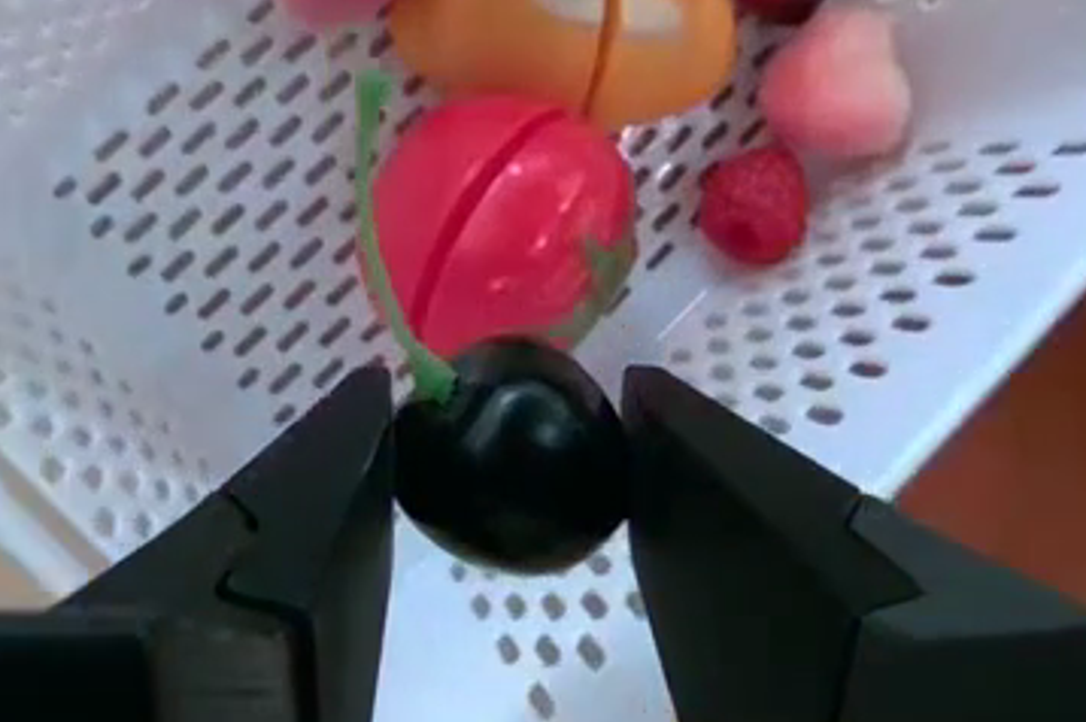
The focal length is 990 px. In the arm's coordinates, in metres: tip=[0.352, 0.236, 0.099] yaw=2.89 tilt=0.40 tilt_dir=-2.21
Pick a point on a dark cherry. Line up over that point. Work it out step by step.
Dark cherry: pixel (511, 453)
Going straight down, the gripper lands at: (524, 419)
Offset right in the picture: about -0.004 m
Offset up in the picture: about -0.001 m
Picture right, in the arm's axes = (cos(yaw), sin(yaw)) = (cos(2.89), sin(2.89)) = (-0.969, 0.249)
Picture up, in the arm's axes = (-sin(yaw), cos(yaw)) = (-0.249, -0.969)
Move = offset right * picture right + offset up * picture up = -0.004 * (-0.969, 0.249) + (-0.001) * (-0.249, -0.969) = (0.004, 0.000) m
New position = tip + move = (0.352, 0.236) + (0.004, 0.000) = (0.356, 0.236) m
Distance to move = sqrt(0.004^2 + 0.000^2) = 0.004 m
Lined up before moving (within 0.02 m)? 0.004 < 0.02, so yes
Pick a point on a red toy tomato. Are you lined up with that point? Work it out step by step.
Red toy tomato: pixel (505, 198)
Going straight down, the gripper lands at: (524, 419)
Offset right in the picture: about 0.011 m
Offset up in the picture: about 0.029 m
Picture right, in the arm's axes = (cos(yaw), sin(yaw)) = (cos(2.89), sin(2.89)) = (-0.969, 0.249)
Picture up, in the arm's axes = (-sin(yaw), cos(yaw)) = (-0.249, -0.969)
Move = offset right * picture right + offset up * picture up = 0.011 * (-0.969, 0.249) + 0.029 * (-0.249, -0.969) = (-0.018, -0.025) m
New position = tip + move = (0.352, 0.236) + (-0.018, -0.025) = (0.334, 0.211) m
Distance to move = sqrt((-0.018)^2 + (-0.025)^2) = 0.031 m
Lined up (within 0.02 m)? 0.031 >= 0.02, so no
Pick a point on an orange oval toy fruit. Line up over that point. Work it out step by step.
Orange oval toy fruit: pixel (559, 13)
Going straight down, the gripper lands at: (524, 419)
Offset right in the picture: about 0.024 m
Offset up in the picture: about 0.063 m
Picture right, in the arm's axes = (cos(yaw), sin(yaw)) = (cos(2.89), sin(2.89)) = (-0.969, 0.249)
Picture up, in the arm's axes = (-sin(yaw), cos(yaw)) = (-0.249, -0.969)
Move = offset right * picture right + offset up * picture up = 0.024 * (-0.969, 0.249) + 0.063 * (-0.249, -0.969) = (-0.039, -0.055) m
New position = tip + move = (0.352, 0.236) + (-0.039, -0.055) = (0.313, 0.181) m
Distance to move = sqrt((-0.039)^2 + (-0.055)^2) = 0.067 m
Lined up before moving (within 0.02 m)? 0.067 >= 0.02, so no
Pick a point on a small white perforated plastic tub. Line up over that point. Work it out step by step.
Small white perforated plastic tub: pixel (34, 192)
Going straight down, the gripper lands at: (524, 419)
Offset right in the picture: about -0.077 m
Offset up in the picture: about 0.033 m
Picture right, in the arm's axes = (cos(yaw), sin(yaw)) = (cos(2.89), sin(2.89)) = (-0.969, 0.249)
Picture up, in the arm's axes = (-sin(yaw), cos(yaw)) = (-0.249, -0.969)
Move = offset right * picture right + offset up * picture up = -0.077 * (-0.969, 0.249) + 0.033 * (-0.249, -0.969) = (0.066, -0.051) m
New position = tip + move = (0.352, 0.236) + (0.066, -0.051) = (0.418, 0.185) m
Distance to move = sqrt(0.066^2 + (-0.051)^2) = 0.083 m
Lined up before moving (within 0.02 m)? 0.083 >= 0.02, so no
